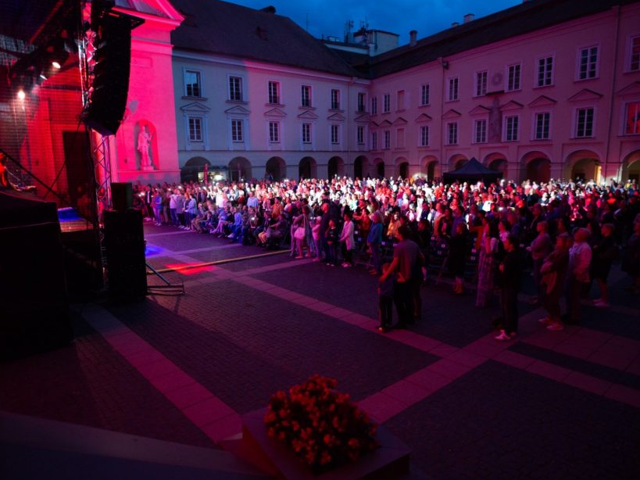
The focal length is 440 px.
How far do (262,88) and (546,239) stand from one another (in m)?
32.8

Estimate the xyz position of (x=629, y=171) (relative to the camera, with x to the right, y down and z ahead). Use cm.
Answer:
(2056, -455, 2985)

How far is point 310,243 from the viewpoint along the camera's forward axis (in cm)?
1445

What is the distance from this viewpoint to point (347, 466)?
243 cm

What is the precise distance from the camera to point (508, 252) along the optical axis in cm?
752

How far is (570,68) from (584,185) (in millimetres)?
8834

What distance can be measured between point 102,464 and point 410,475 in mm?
1680

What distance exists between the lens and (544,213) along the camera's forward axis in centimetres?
1331

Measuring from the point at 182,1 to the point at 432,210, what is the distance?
32.6 meters

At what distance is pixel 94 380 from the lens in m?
6.26

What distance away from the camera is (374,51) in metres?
52.9

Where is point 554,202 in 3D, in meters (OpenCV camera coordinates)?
(7.10, -1.15, 13.56)

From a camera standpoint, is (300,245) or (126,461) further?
(300,245)

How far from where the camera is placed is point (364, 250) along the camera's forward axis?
1348cm

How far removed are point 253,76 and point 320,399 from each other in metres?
37.8

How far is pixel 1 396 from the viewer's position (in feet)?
19.3

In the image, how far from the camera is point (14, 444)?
1.86 metres

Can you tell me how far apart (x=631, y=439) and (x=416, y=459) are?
2405 millimetres

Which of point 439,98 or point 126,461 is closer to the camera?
point 126,461

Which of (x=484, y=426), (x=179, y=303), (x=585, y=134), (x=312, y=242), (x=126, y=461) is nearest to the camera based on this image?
(x=126, y=461)

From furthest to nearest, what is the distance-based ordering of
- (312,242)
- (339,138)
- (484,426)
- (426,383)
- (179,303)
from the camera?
(339,138) → (312,242) → (179,303) → (426,383) → (484,426)

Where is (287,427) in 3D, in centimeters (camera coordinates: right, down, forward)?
(-20, 111, 263)

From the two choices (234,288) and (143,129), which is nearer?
(234,288)
